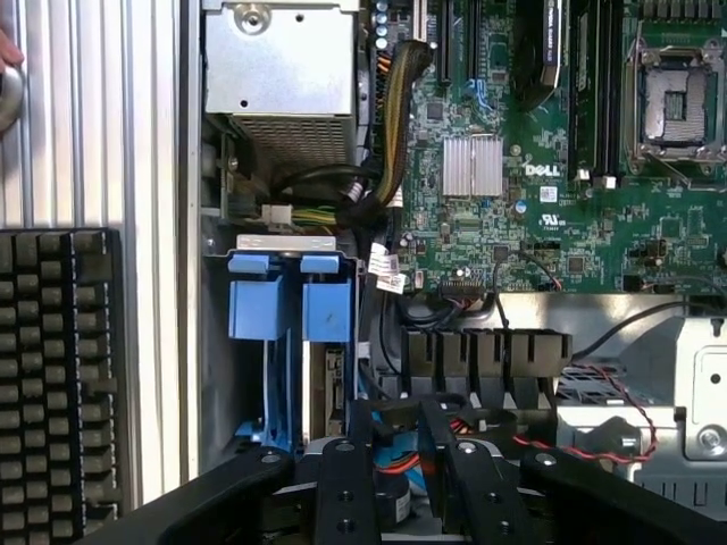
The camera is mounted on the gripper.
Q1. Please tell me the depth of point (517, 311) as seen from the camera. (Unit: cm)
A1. 35.2 centimetres

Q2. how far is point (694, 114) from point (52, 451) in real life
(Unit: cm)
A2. 54.6 centimetres

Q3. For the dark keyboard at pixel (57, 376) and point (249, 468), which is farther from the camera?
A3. the dark keyboard at pixel (57, 376)

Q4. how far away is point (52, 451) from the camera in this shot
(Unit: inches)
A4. 12.9 inches

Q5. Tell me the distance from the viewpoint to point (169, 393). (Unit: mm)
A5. 366 millimetres

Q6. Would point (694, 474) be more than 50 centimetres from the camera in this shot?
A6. no

